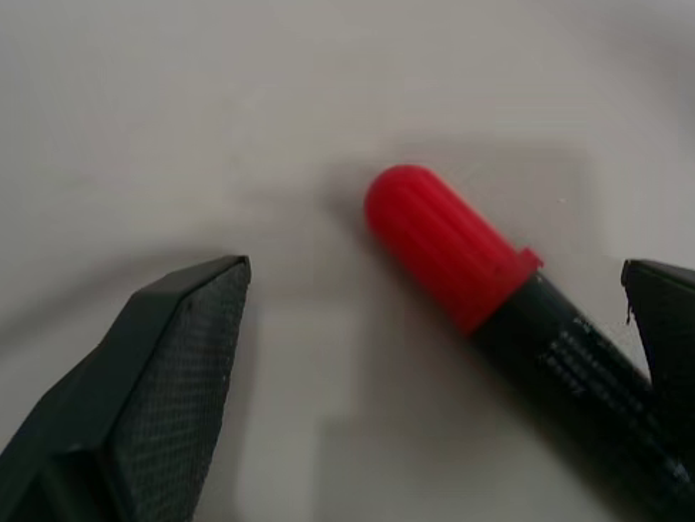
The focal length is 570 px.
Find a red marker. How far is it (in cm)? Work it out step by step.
Location: (497, 295)
Endpoints: (523, 396), (597, 329)
Apparent size = √((597 - 523)² + (396 - 329)²) = 100 px
True size ≈ 1.7 cm
Distance from the camera = focal length · true size / apparent size = 570 · 1.7 / 100 = 9.7 cm
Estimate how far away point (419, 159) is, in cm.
11.4
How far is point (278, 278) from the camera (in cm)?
10.5
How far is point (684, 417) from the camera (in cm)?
8.2
